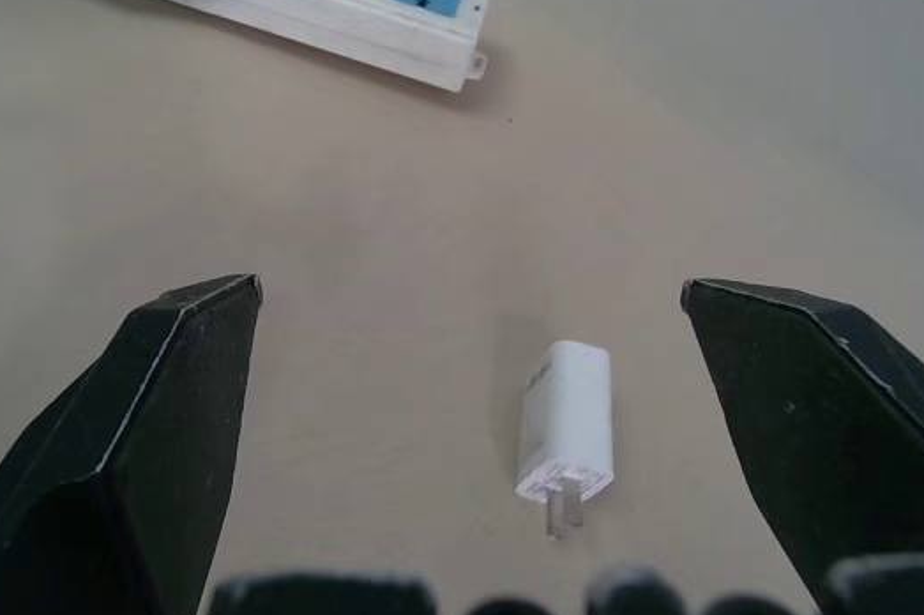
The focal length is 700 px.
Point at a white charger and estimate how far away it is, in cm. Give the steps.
Position in the image: (566, 407)
Edge pixels: (560, 536), (574, 342)
Span in the image = √((574 − 560)² + (536 − 342)²) = 195 px
Actual span ≈ 6.7 cm
Depth = focal length × actual span / span in the image = 700 × 6.7 / 195 = 24.1 cm
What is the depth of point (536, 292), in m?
0.316
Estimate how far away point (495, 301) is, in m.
0.306
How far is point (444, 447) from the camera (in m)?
0.259
